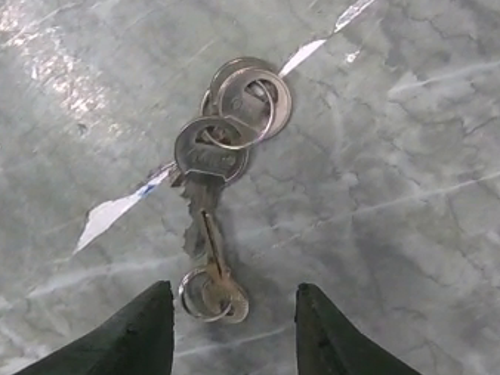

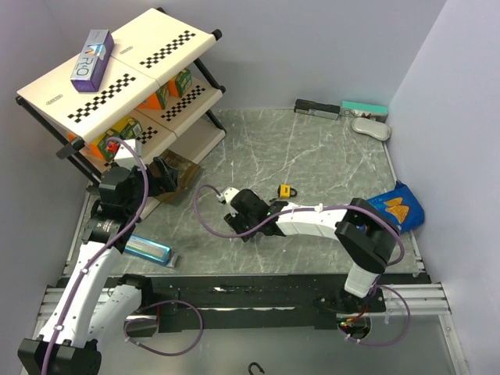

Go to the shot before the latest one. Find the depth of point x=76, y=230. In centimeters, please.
About 16.3 centimeters
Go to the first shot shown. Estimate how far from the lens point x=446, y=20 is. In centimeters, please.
About 14.8 centimeters
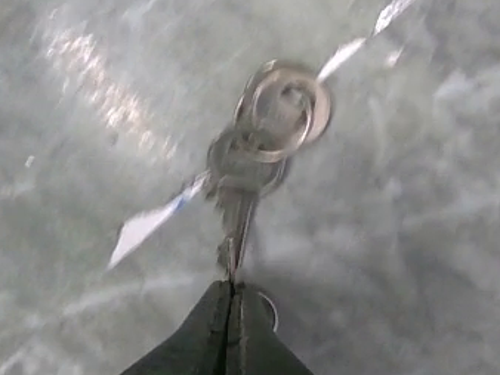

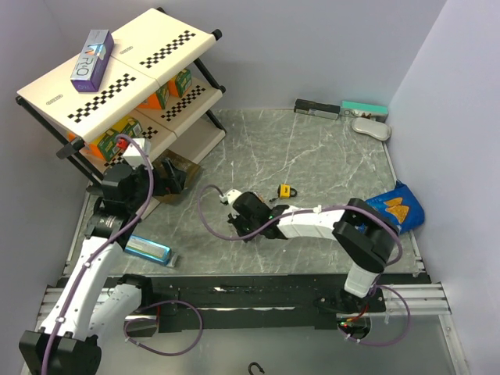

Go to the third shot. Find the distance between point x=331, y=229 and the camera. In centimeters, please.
About 15.0 centimeters
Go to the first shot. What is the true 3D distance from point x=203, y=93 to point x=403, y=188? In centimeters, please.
About 5.9 centimeters
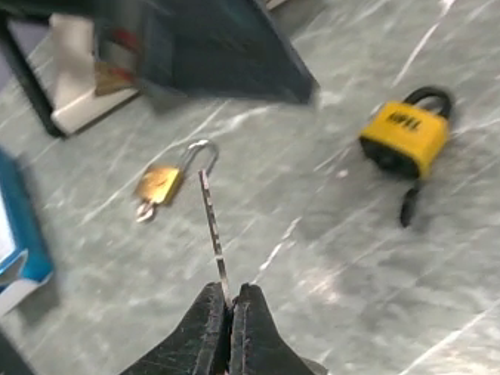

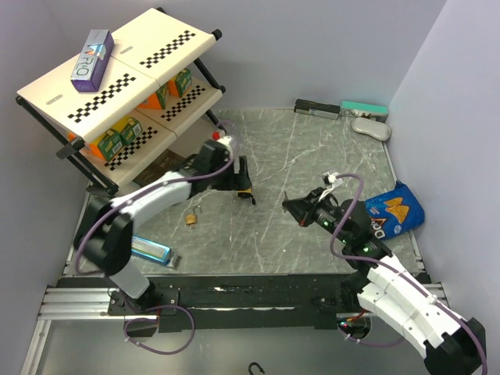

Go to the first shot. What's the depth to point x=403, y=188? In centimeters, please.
About 15.7 centimeters
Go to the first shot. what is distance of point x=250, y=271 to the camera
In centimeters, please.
About 16.3 centimeters
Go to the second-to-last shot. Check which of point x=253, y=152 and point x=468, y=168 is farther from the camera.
Point x=253, y=152
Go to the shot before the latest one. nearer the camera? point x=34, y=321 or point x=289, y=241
Point x=289, y=241
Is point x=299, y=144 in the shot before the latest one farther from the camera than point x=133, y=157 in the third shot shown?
Yes
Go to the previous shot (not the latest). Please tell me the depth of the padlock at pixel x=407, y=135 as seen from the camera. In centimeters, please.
About 36.6 centimeters
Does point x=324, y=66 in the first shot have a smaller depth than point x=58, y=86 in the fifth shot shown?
Yes
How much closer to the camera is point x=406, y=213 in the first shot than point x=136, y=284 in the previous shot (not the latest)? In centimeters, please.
29.5 centimeters
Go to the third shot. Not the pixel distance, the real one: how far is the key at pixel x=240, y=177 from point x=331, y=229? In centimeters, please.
About 2.7 centimeters
